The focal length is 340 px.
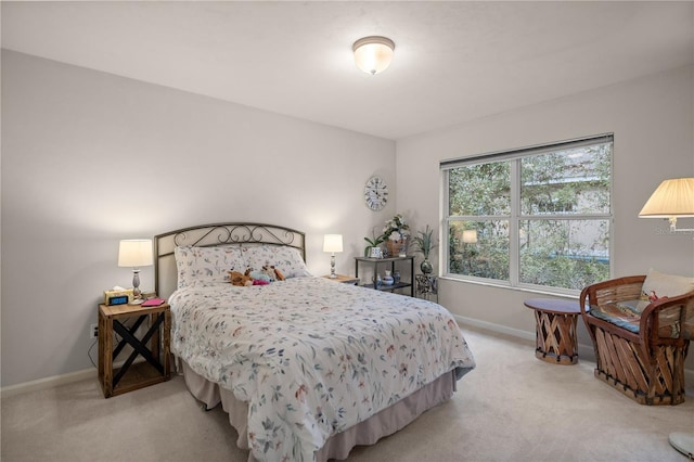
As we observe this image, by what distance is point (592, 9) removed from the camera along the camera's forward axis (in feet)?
6.94

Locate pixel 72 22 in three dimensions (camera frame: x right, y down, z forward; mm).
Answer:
(-1813, -1376, 2256)

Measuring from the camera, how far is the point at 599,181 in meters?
3.49

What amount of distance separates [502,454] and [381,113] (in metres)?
3.47

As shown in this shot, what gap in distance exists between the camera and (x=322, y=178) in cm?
453

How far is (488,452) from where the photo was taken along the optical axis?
76.4 inches

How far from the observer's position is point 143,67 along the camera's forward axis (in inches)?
114

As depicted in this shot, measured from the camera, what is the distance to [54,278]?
9.07 ft

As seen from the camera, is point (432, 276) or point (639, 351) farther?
point (432, 276)

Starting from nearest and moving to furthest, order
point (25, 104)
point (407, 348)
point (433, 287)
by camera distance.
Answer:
point (407, 348)
point (25, 104)
point (433, 287)

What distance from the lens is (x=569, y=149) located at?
3.61 m

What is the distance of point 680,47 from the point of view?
2580 mm

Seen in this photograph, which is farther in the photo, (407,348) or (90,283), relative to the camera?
(90,283)

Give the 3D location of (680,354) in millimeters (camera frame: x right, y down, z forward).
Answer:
(2362, 872, 2424)

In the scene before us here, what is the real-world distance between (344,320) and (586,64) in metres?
2.89

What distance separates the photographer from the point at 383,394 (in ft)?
6.51

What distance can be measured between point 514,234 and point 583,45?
2.16 metres

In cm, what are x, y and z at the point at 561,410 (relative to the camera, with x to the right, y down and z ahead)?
(149, 125, 238)

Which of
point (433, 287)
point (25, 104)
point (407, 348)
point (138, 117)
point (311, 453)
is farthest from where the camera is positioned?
point (433, 287)

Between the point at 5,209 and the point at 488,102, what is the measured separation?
445 centimetres

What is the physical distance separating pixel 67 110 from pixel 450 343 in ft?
11.7

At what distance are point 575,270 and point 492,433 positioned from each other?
2340 millimetres

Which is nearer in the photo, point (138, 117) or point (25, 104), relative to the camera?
point (25, 104)
